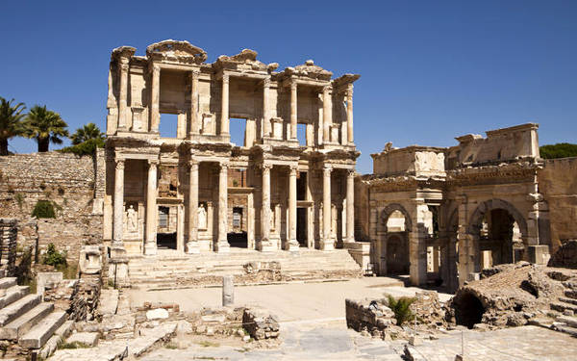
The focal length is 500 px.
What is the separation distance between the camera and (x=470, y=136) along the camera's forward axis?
2128 centimetres

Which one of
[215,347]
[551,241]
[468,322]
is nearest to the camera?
[215,347]

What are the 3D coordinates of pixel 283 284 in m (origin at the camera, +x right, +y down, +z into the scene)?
(-0.25, 4.94, 23.75)

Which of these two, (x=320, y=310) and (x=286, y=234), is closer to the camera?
(x=320, y=310)

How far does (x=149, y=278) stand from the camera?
2188 cm

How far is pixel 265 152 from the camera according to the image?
27.5 metres

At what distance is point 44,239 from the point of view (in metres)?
22.0

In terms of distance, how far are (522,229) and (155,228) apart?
16877 millimetres

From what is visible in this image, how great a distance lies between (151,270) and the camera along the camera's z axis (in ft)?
74.9

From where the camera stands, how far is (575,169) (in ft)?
56.0

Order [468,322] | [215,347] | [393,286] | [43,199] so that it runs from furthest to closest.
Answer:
[43,199] > [393,286] > [468,322] > [215,347]

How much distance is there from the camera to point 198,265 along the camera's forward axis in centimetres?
2380

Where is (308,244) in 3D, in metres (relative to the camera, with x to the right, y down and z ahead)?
(1.19, 3.82, 30.03)

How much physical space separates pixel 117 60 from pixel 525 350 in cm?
2330

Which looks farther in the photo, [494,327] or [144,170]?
[144,170]

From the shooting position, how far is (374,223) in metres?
26.5

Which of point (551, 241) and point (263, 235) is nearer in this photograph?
point (551, 241)

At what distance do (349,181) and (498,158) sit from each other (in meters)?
11.1

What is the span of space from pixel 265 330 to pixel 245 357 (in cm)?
161

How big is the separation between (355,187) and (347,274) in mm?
7969

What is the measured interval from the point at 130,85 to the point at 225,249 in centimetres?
1020

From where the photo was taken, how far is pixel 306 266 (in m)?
25.9

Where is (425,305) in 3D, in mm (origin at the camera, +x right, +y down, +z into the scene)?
(4023, 3670, 14656)
